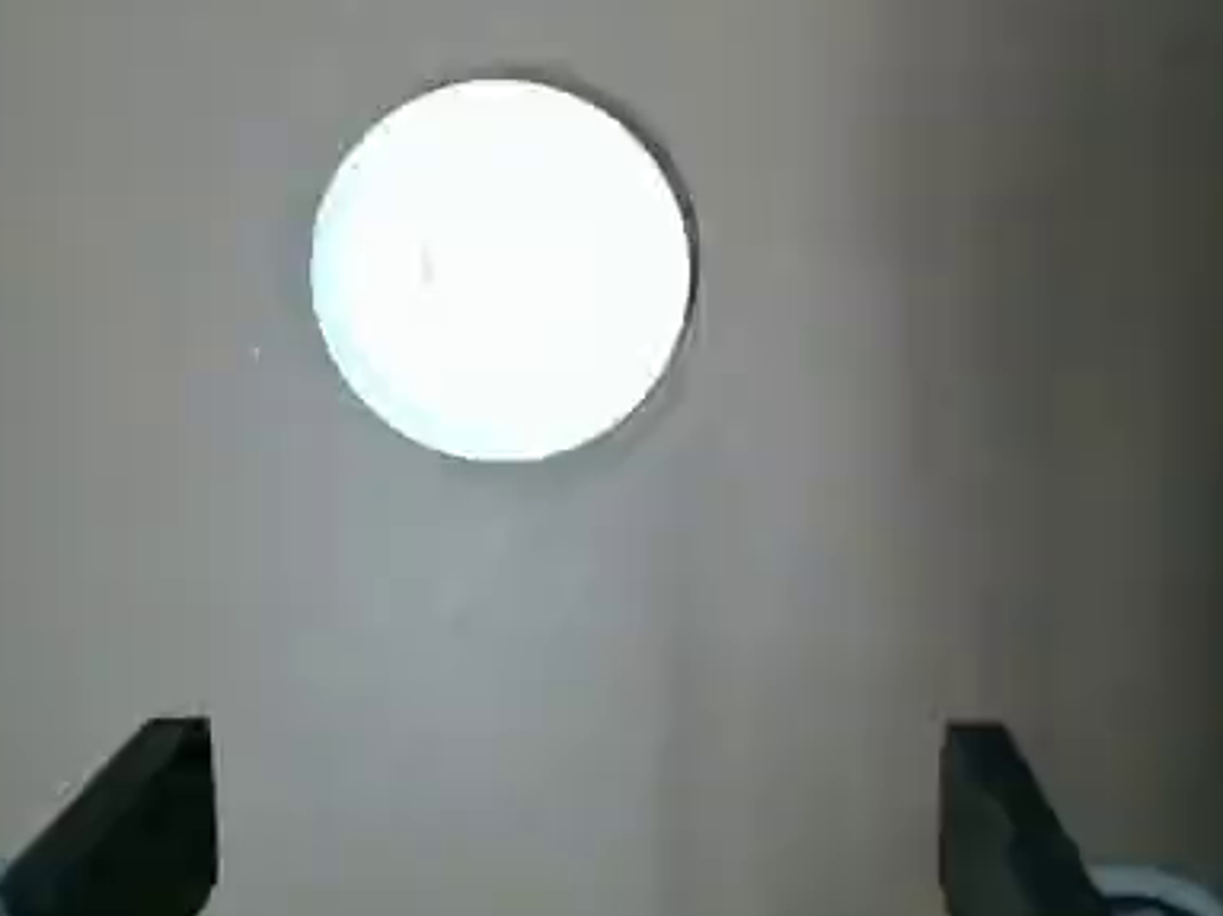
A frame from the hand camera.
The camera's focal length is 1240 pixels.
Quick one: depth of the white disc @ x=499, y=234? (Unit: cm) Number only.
61.6

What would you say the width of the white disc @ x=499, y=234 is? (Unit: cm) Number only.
18.9

